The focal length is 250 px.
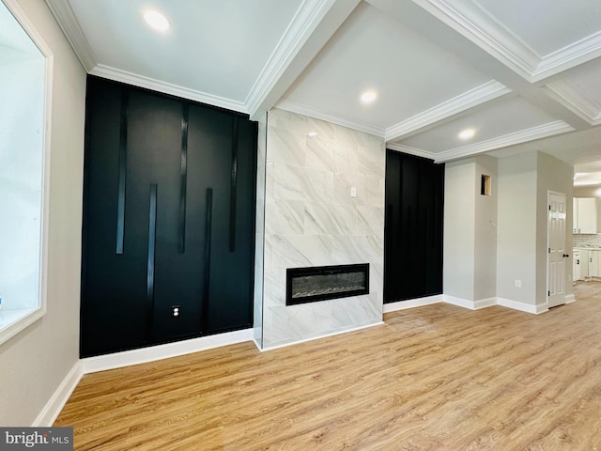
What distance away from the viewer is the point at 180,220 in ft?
8.48

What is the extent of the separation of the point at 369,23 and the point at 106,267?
296 cm

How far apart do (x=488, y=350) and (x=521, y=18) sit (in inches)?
122

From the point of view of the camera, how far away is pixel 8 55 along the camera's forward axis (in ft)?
4.78

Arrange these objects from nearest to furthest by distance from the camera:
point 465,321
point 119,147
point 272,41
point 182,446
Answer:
point 182,446
point 272,41
point 119,147
point 465,321

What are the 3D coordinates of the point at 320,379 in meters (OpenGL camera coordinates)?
(0.18, -1.39, -2.23)

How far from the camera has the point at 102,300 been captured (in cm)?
228

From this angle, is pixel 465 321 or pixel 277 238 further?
pixel 465 321

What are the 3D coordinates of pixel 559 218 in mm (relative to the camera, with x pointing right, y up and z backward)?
(4857, 132, -4605)

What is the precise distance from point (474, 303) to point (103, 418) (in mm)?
5111

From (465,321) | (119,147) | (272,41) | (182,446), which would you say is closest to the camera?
(182,446)

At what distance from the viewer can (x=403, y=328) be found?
11.2ft

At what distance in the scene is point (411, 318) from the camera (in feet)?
12.5

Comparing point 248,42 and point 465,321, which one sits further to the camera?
point 465,321

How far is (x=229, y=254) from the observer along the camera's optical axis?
9.30 feet

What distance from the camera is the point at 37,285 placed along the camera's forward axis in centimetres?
152

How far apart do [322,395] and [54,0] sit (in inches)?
131

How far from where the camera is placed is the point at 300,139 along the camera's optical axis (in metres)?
2.96

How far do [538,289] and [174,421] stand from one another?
5.49m

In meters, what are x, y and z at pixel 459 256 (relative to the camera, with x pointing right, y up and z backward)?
(2.94, -0.58, -4.54)

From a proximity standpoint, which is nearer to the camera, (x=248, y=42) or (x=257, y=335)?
(x=248, y=42)

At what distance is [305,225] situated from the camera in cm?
299

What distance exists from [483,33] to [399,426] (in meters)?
2.79
